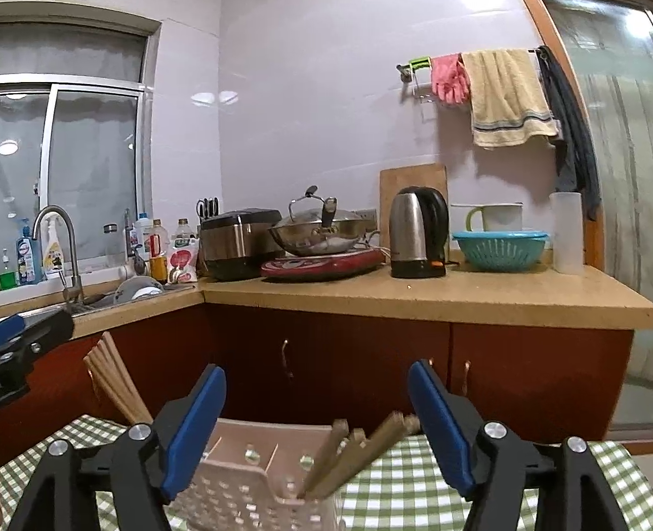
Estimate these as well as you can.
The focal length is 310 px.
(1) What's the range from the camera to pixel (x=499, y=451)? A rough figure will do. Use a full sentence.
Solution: In this image, the depth of pixel (x=499, y=451) is roughly 7cm.
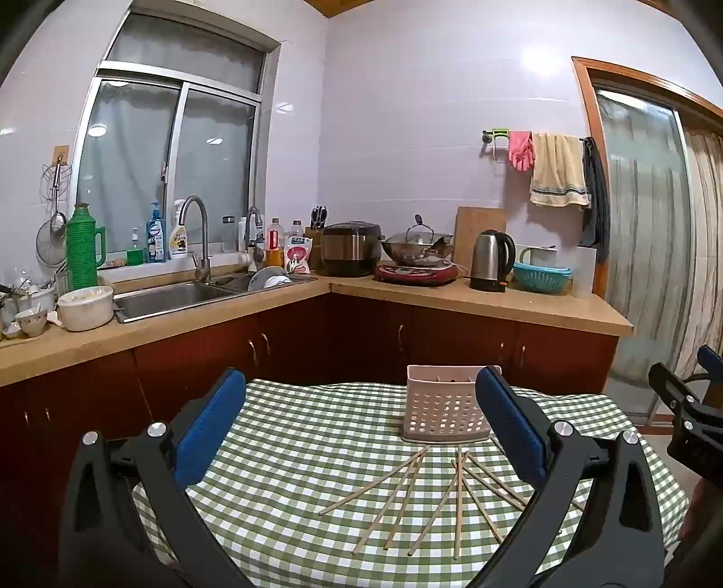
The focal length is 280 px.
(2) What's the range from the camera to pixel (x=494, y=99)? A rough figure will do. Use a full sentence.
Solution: In this image, the depth of pixel (x=494, y=99) is roughly 109cm.
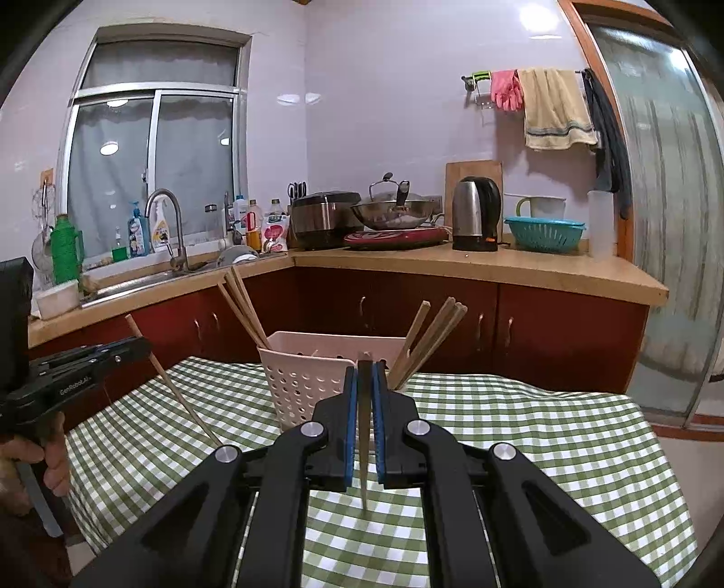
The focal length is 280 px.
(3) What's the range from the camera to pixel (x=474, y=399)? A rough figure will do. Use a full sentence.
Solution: In this image, the depth of pixel (x=474, y=399) is roughly 42cm.
